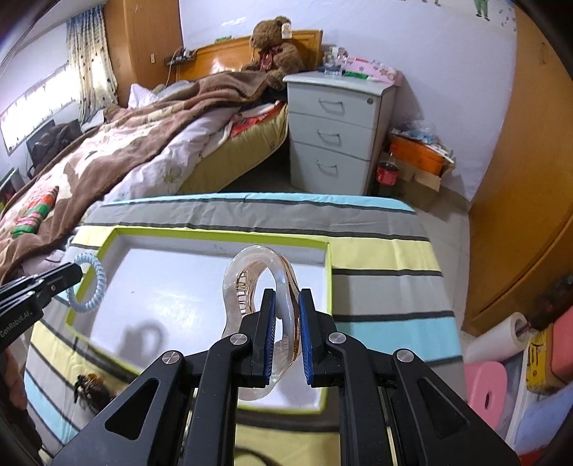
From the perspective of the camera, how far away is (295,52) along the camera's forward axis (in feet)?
2.47

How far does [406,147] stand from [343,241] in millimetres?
895

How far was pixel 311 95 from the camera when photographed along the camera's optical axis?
725mm

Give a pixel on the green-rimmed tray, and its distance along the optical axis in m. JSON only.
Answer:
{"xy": [328, 283], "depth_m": 0.180}

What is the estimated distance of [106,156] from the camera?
1.959ft

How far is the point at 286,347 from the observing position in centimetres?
10.3

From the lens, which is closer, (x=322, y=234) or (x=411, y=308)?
(x=411, y=308)

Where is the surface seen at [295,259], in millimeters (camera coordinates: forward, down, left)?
(226, 19, -11)

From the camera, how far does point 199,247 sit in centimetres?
23.5

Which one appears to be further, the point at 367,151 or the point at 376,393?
the point at 367,151

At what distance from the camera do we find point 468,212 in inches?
39.03

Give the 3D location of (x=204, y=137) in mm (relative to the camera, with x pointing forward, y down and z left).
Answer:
(648, -347, 269)

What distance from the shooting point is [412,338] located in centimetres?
16.8

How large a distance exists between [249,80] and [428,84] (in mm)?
898

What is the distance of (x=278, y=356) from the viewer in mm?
102

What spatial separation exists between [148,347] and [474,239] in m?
1.24

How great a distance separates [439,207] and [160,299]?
132.7 centimetres

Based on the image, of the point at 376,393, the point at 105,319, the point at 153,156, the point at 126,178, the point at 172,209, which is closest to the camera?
the point at 376,393
